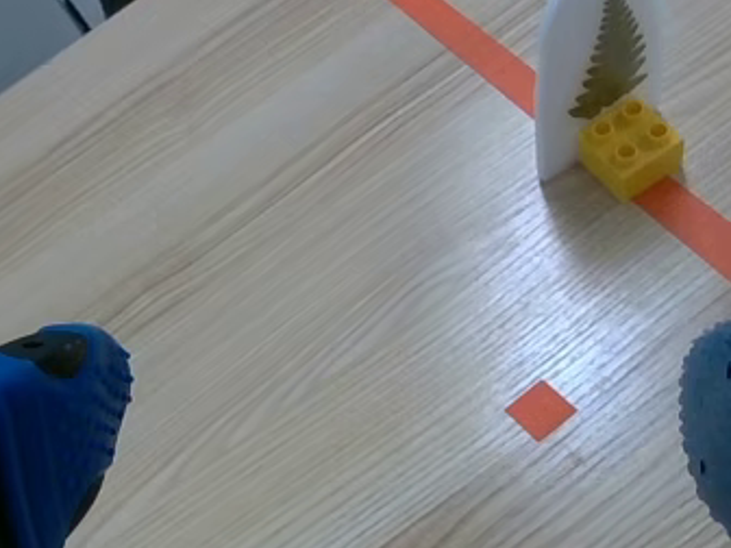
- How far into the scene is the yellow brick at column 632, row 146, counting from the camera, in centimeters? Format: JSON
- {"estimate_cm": 36}
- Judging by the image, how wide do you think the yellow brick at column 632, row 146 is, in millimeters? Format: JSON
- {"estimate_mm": 35}
